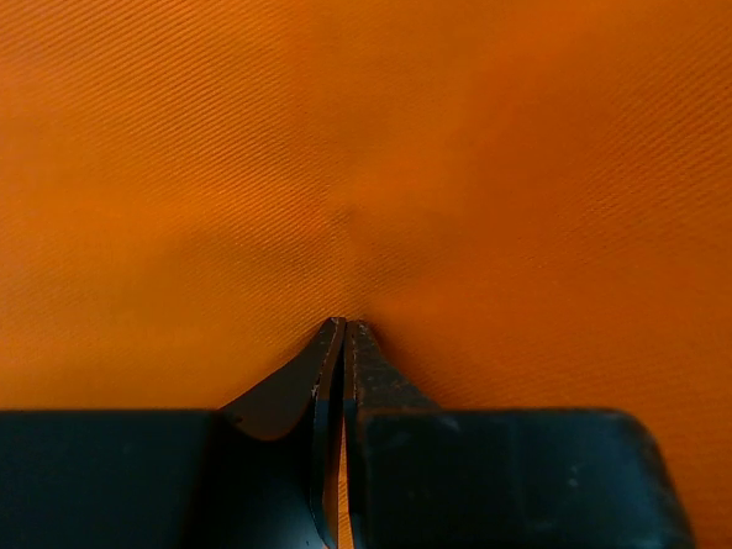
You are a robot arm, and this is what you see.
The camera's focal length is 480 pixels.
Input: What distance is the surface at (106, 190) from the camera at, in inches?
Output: 5.1
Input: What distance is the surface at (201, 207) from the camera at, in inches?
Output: 5.2
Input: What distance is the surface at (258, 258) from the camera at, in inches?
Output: 5.4
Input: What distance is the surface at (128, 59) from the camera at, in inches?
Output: 4.8
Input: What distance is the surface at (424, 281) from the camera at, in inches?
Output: 5.2
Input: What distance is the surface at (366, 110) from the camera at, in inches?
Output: 5.4
